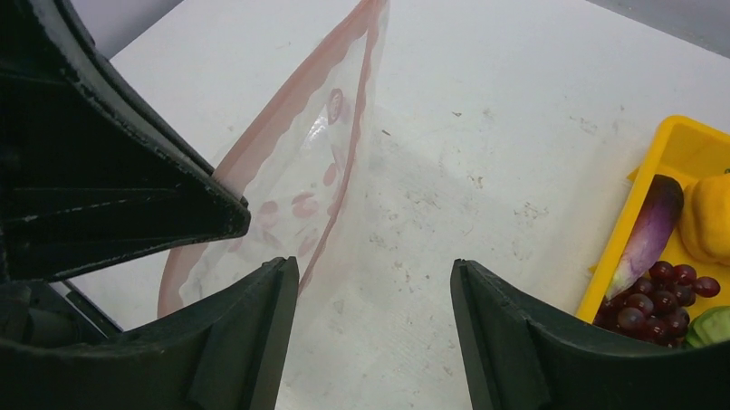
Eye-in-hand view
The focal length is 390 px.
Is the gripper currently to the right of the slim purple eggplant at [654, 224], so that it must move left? No
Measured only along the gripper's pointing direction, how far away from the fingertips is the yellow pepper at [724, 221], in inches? 6 inches more.
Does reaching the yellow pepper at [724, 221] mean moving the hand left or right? That's right.
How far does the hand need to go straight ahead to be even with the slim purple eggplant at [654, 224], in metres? Approx. 0.15 metres.
